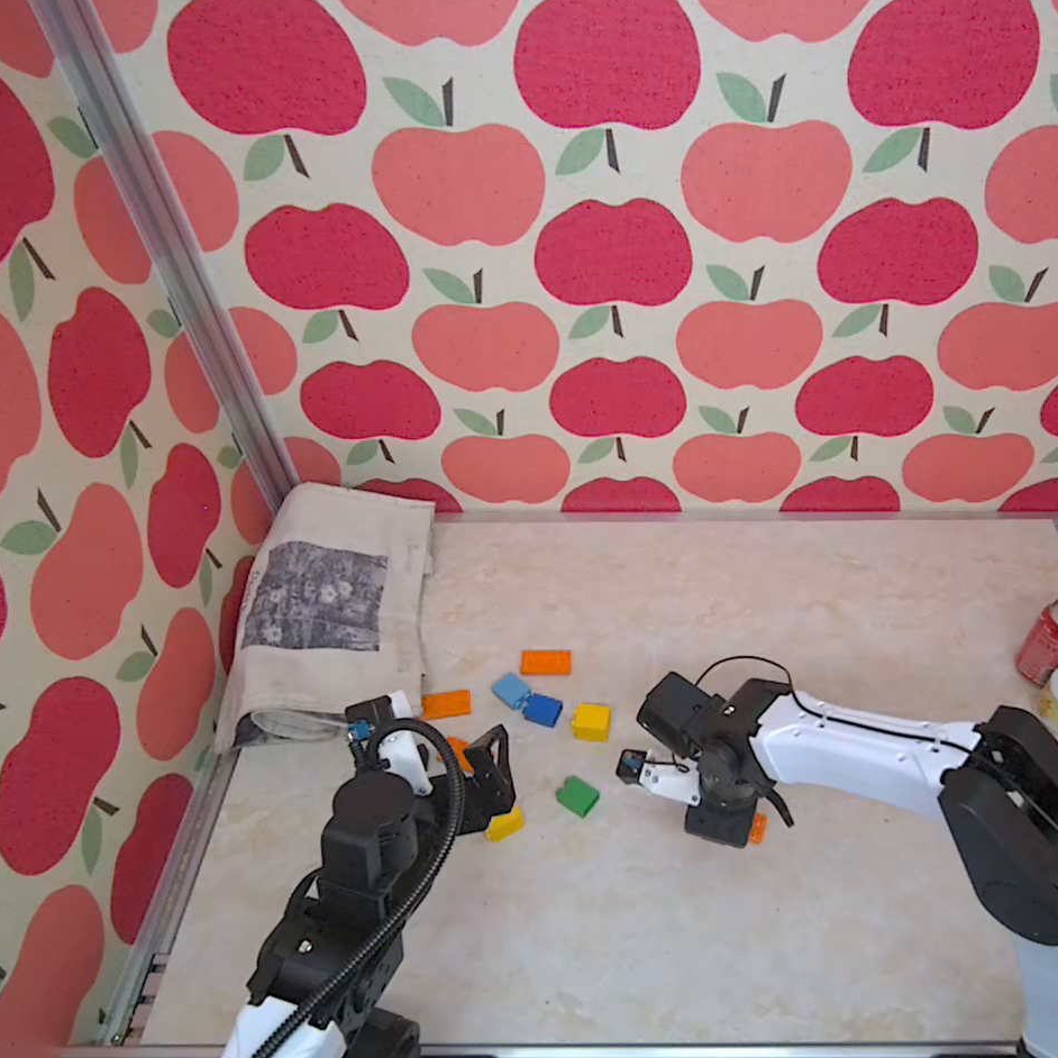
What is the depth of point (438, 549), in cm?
120.5
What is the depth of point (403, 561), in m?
1.144
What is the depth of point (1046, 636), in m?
0.978
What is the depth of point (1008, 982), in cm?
81.6
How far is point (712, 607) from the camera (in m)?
1.136
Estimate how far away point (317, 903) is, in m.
0.607
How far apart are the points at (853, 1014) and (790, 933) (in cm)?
9.3
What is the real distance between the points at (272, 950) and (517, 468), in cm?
78.4
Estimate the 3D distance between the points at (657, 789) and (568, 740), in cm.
18.1
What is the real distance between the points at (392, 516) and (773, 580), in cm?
55.1
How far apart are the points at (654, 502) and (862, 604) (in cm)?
35.2
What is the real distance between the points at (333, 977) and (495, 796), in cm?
20.5
